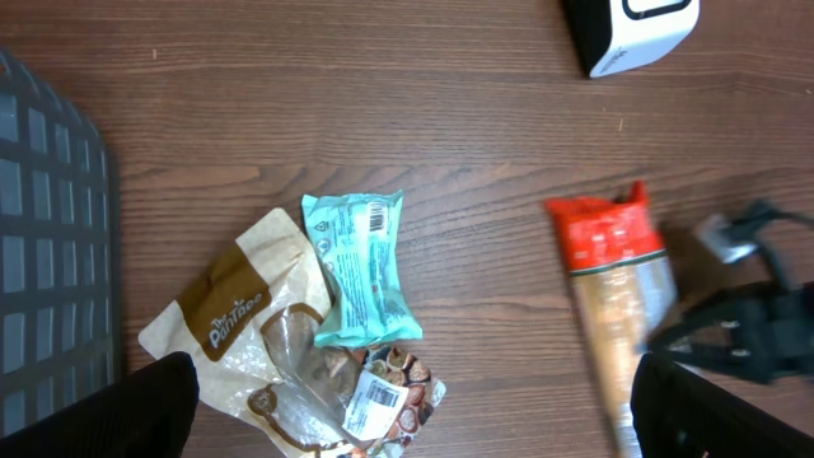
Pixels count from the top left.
What planar nudge makes the fingers point straight at the printed barcode @ (383,396)? -> 19 mm left and 176 mm down, roughly.
quick check: the teal packet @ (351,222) left or right of the tool tip -> Pretty sure it's left.
By how much should the gripper move forward to bring its tips level with the teal packet? -> 235 mm ahead.
